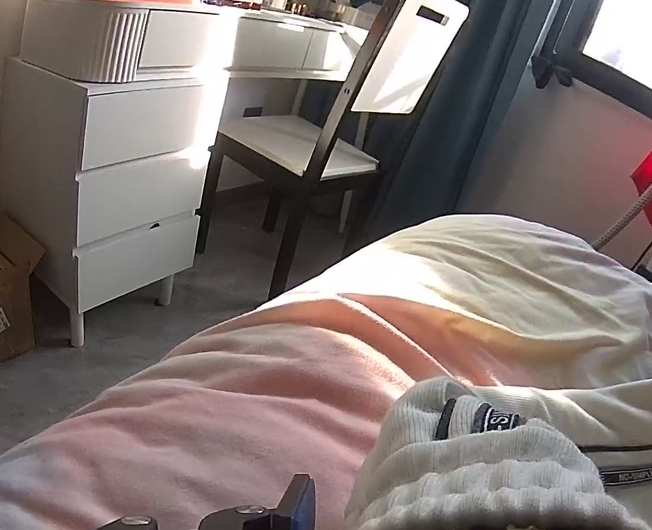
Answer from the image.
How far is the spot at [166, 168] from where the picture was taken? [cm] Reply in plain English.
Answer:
The spot at [166, 168] is at a depth of 113.3 centimetres.
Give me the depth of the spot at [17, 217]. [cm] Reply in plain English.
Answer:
The range from the camera to the spot at [17, 217] is 114.8 centimetres.
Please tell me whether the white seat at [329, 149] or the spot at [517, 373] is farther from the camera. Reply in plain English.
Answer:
Looking at the white seat at [329, 149] and the spot at [517, 373], the one further back is the white seat at [329, 149].
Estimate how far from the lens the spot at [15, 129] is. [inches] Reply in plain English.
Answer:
Along the camera's viewing axis, the spot at [15, 129] is 41.5 inches out.
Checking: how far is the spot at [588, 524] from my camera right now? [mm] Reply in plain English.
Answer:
The spot at [588, 524] is at a depth of 71 millimetres.
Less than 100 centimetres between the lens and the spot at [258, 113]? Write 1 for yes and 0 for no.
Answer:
0
